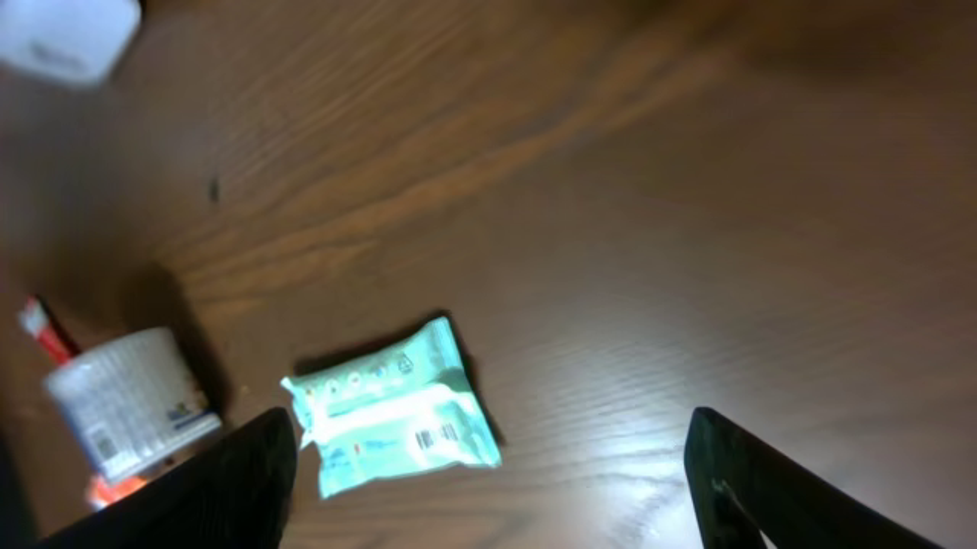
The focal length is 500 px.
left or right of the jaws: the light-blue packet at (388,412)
left
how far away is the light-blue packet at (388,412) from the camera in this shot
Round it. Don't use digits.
twenty-nine centimetres
